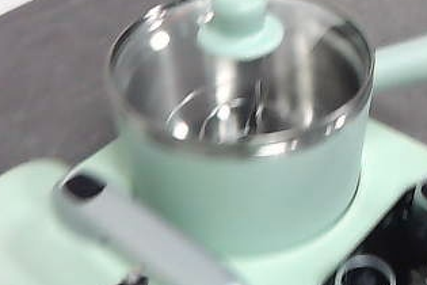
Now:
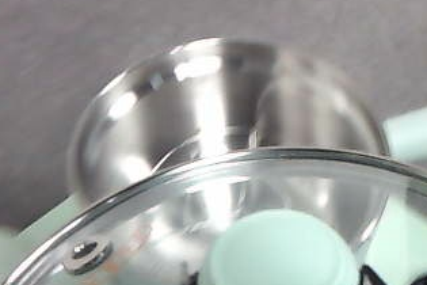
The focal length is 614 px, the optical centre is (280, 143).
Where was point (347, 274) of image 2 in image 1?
moved
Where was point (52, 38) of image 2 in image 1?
[80, 54]
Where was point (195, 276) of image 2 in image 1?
moved
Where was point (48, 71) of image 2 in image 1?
[78, 77]
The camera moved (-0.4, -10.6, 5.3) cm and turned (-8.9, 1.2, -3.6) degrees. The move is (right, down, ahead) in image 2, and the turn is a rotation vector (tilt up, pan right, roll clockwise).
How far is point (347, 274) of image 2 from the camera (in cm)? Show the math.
Match in image 1: it moved, so can't triangulate
Depth ≈ 10.7 cm
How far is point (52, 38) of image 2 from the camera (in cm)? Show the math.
Match in image 1: (80, 54)
Lens distortion: small
Corrected for the turn = (80, 54) rotated by (8.9, -1.2, 3.6) degrees = (67, -61)
Shift in y = -61 - 38 = -99 px
Pixels from centre = -61 - 143 = -204 px
Depth = (focal length * move down - pixels from centre * move ahead) / shift = (614 * (-10.6) - (-204) * 5.3) / (-99) = (-6508.4 - (-1081.2)) / (-99) = -5427.2 / (-99) = 54.8 cm
